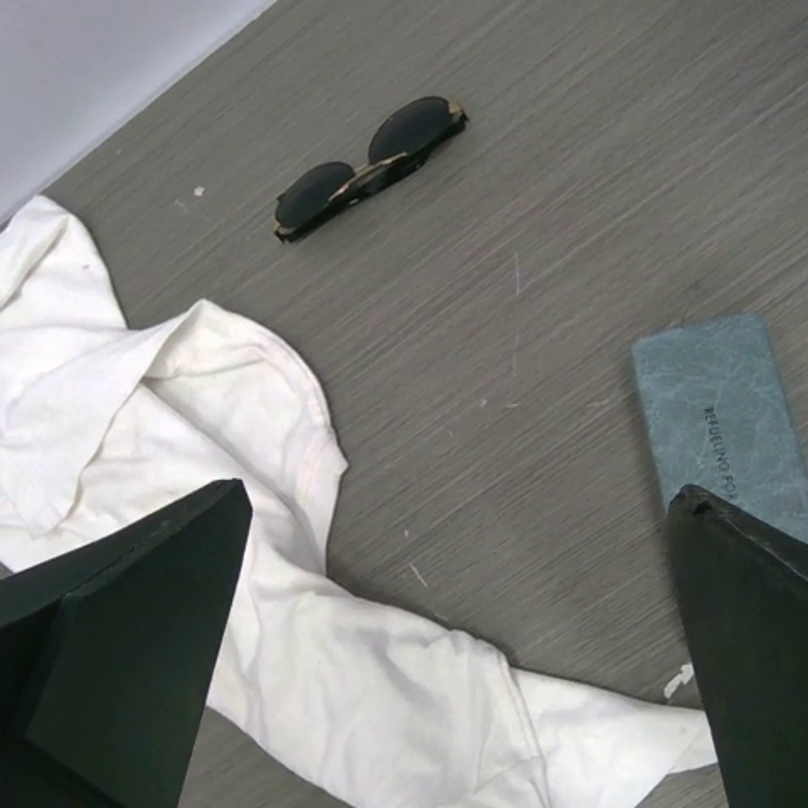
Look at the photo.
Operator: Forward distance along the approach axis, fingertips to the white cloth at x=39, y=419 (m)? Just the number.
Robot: 0.232
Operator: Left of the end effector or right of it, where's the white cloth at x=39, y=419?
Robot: left
